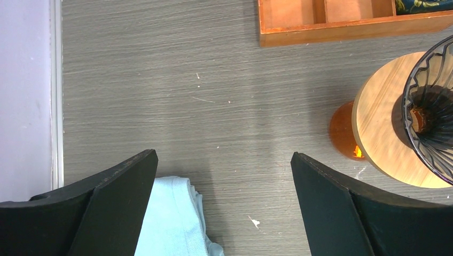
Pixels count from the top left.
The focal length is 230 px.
At what distance from the camera does the blue cloth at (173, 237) appear?
30.3 cm

What's the left-right separation from the fingertips to the blue cloth?
6.7 cm left

